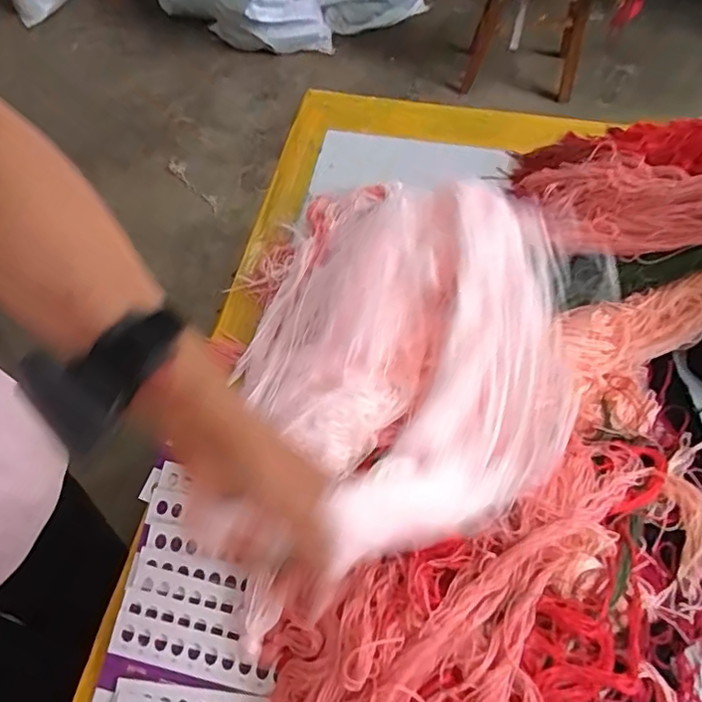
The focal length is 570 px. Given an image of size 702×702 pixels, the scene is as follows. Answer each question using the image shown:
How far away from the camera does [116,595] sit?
1.426 ft

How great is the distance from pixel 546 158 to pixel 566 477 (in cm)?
41.4

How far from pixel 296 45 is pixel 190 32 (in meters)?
0.501

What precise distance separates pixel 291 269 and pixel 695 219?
0.379m

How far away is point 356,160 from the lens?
2.433 ft

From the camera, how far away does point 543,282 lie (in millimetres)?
574

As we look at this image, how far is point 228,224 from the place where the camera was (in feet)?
5.270

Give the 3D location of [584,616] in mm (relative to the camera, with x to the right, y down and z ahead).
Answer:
(152, 179, 409)

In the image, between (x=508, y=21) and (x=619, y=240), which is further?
(x=508, y=21)

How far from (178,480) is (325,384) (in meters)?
0.157

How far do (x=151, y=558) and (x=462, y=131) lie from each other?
642mm

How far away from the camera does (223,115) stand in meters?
1.861

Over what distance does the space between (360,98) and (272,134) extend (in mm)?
1036

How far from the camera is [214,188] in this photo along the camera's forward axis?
1705 millimetres

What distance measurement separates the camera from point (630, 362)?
22.36 inches

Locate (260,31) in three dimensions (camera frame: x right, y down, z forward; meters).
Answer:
(-0.310, -1.048, 1.838)

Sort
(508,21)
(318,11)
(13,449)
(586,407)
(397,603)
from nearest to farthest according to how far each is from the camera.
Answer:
(397,603), (13,449), (586,407), (508,21), (318,11)

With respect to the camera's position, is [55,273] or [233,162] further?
[233,162]

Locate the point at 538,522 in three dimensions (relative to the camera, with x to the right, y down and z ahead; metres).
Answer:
(0.129, 0.122, 0.429)

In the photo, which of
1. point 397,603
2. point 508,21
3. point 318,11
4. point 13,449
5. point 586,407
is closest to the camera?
point 397,603

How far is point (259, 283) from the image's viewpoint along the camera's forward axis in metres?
0.609

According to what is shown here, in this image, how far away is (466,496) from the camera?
424mm

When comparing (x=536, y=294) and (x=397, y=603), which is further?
(x=536, y=294)
